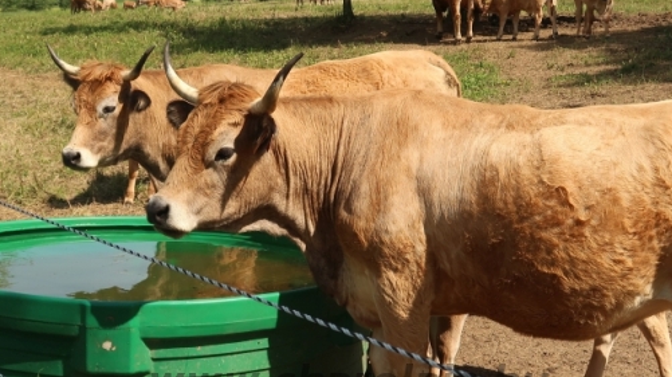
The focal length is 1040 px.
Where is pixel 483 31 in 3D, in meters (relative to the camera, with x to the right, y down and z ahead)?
(3.48, -3.69, 24.65)

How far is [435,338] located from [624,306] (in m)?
1.66

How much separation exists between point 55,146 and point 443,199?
9.88 metres

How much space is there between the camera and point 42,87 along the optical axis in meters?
18.8

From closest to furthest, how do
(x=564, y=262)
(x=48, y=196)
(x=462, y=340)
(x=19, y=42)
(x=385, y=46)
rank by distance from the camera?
(x=564, y=262), (x=462, y=340), (x=48, y=196), (x=385, y=46), (x=19, y=42)

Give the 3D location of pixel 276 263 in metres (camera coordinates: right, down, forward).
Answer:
(-0.42, 0.53, 7.31)

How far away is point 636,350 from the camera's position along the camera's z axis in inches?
298

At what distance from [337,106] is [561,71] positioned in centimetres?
1157

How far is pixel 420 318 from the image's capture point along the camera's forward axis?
5.47m

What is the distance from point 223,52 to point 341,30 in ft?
14.3

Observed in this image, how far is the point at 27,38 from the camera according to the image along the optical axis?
83.5 ft

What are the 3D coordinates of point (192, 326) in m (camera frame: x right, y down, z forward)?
(-0.72, 0.69, 5.18)

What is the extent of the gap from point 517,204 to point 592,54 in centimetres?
1396

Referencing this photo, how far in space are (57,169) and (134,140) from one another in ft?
11.5

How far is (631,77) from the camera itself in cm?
1555

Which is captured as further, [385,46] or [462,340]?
[385,46]

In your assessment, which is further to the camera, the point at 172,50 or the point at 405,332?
the point at 172,50

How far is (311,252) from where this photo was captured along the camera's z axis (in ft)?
19.5

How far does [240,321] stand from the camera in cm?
528

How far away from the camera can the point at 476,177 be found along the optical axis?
17.2 ft

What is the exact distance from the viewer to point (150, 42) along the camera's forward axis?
73.7 feet

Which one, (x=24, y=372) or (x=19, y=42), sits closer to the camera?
(x=24, y=372)

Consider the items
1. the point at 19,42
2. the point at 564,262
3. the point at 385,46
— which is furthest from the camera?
the point at 19,42
